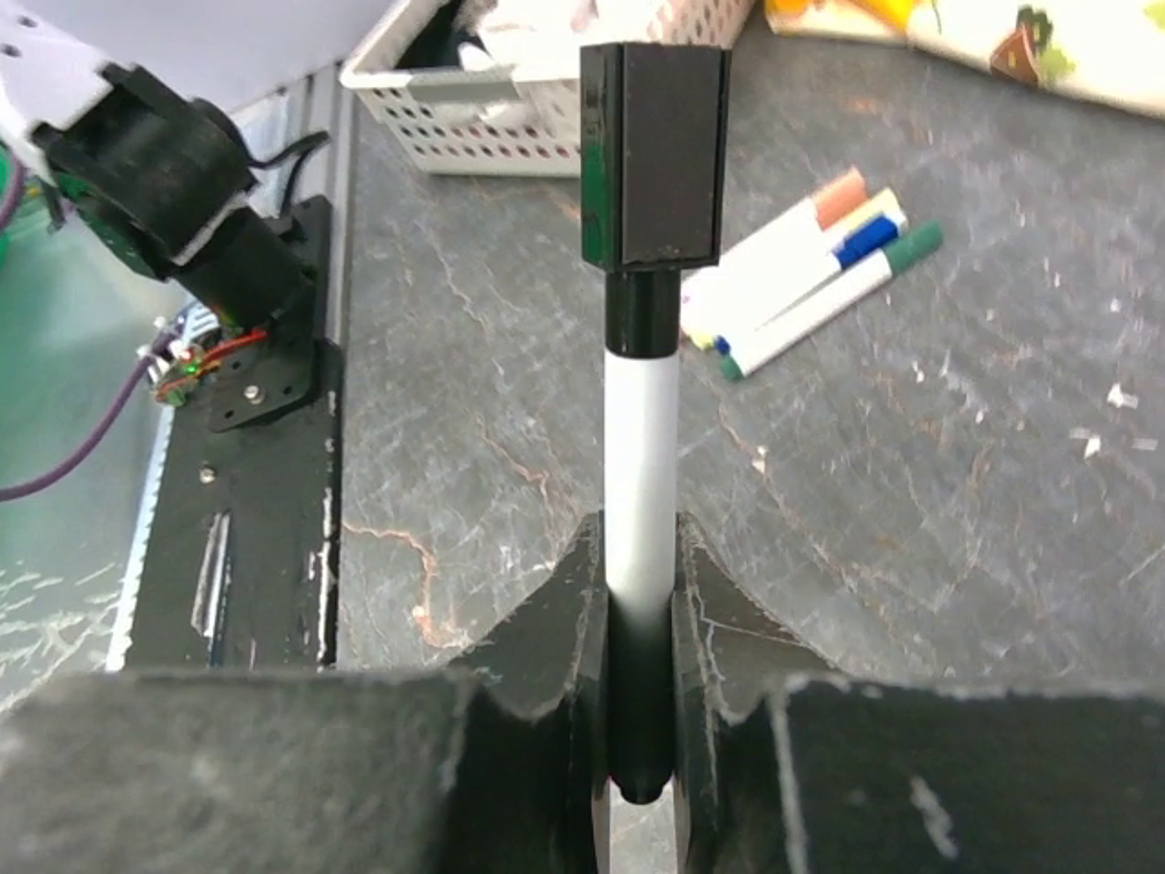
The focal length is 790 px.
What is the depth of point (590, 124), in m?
0.089
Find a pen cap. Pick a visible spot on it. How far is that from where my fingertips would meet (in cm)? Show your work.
Where the fingertips would meet: pixel (644, 528), depth ≈ 15.0 cm
Pen cap: pixel (654, 86), depth ≈ 8.4 cm
Ahead = object depth - fingertip depth = 8.4 - 15.0 = -6.6 cm
Right of the fingertips ≈ 0.2 cm
Down from the fingertips ≈ -5.5 cm
Distance = √(ahead² + right² + down²) = √((-6.6)² + 0.2² + (-5.5)²) = 8.6 cm
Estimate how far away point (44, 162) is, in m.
0.378
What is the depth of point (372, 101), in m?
0.489
